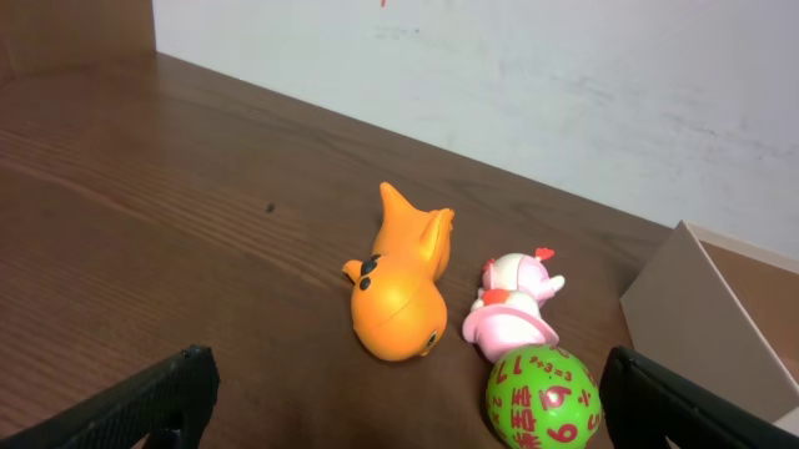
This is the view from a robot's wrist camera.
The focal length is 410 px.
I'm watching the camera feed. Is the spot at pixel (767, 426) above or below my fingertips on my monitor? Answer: In the picture, the spot at pixel (767, 426) is below the fingertips.
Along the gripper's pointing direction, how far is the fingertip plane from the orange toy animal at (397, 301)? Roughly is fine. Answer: In the pointing direction, the distance still to close between the jaws and the orange toy animal at (397, 301) is 14 cm.
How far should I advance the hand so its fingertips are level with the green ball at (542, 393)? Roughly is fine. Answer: To be level with the green ball at (542, 393), the gripper must still advance 9 cm.
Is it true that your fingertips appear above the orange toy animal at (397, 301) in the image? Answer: No.
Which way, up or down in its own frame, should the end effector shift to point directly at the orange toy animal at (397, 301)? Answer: In the tool frame, the vertical direction toward the orange toy animal at (397, 301) is down.
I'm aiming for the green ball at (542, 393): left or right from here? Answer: From the hand's current position, the green ball at (542, 393) is to the right.
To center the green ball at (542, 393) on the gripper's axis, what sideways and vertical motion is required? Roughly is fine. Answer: In the gripper frame, pointing the fingers straight at the green ball at (542, 393) calls for a shift of 8 cm to the right and 11 cm down.
